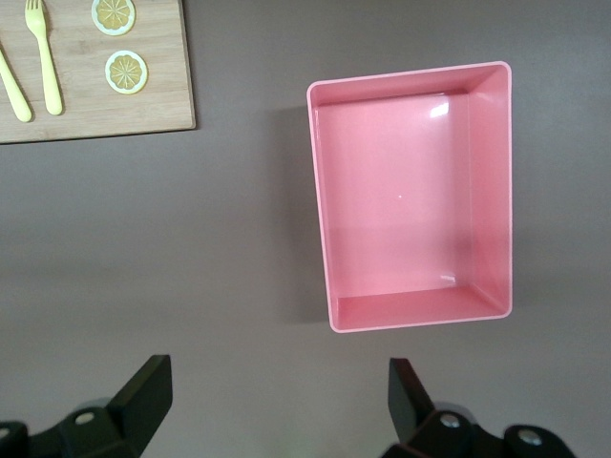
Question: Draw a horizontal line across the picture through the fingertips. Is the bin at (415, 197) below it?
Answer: no

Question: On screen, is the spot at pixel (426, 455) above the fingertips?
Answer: no

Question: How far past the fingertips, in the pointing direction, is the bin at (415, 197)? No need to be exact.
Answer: 40 centimetres

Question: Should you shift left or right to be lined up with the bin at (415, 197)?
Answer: right

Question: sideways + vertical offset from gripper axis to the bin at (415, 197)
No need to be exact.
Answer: 18 centimetres right / 6 centimetres up

